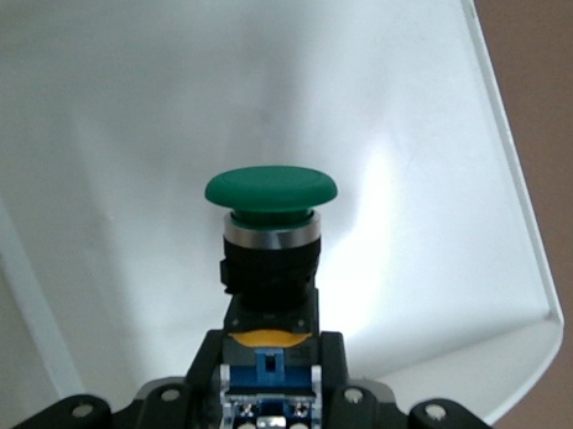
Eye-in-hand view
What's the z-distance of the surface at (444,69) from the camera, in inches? around 9.1 inches
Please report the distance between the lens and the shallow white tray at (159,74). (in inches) around 8.9 inches
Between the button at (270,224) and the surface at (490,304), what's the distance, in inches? around 6.3 inches
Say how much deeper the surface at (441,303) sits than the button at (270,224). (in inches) around 4.2 inches
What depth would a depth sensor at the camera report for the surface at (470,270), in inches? around 9.6 inches
